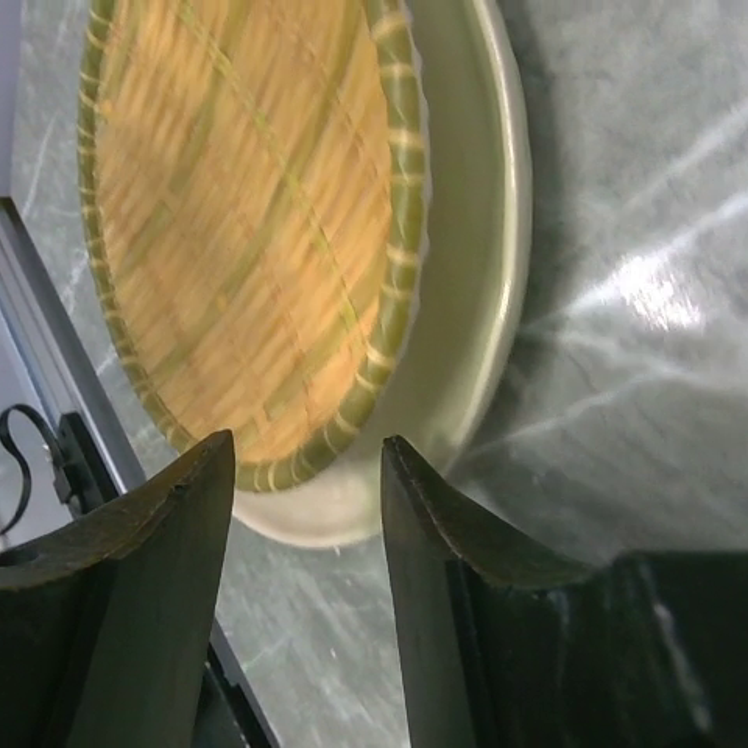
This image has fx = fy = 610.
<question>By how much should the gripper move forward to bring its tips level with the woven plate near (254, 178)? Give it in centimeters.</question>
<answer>approximately 8 centimeters</answer>
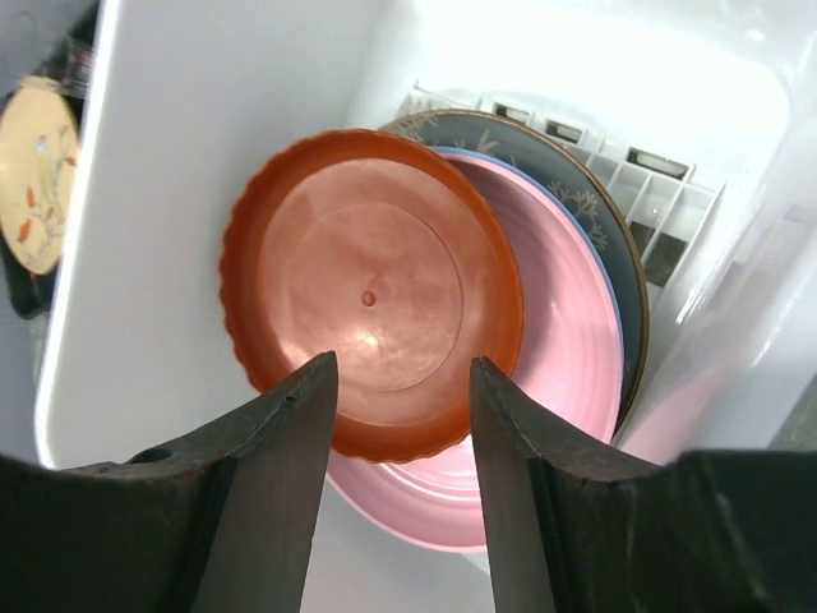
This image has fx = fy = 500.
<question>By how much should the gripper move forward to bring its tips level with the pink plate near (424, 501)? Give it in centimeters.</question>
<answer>approximately 1 centimeter</answer>
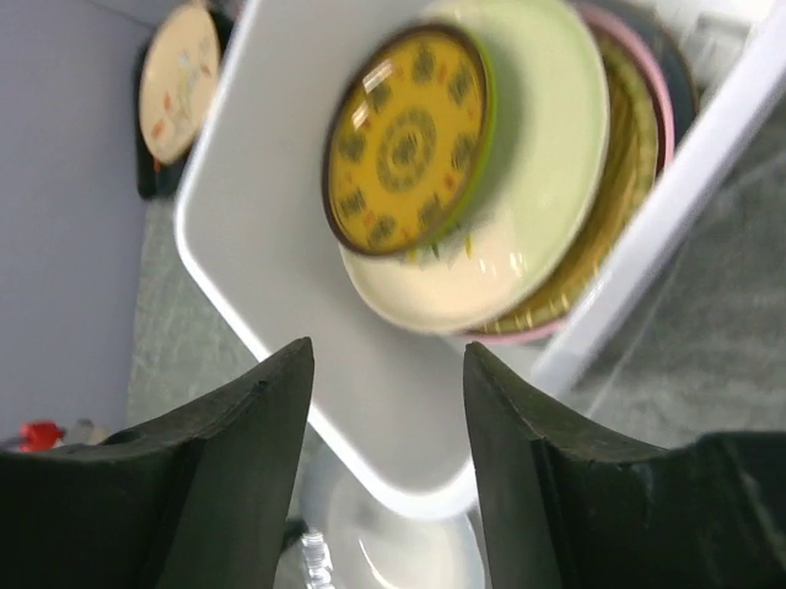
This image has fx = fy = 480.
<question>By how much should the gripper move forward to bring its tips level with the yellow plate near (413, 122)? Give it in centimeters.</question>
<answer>approximately 20 centimeters</answer>
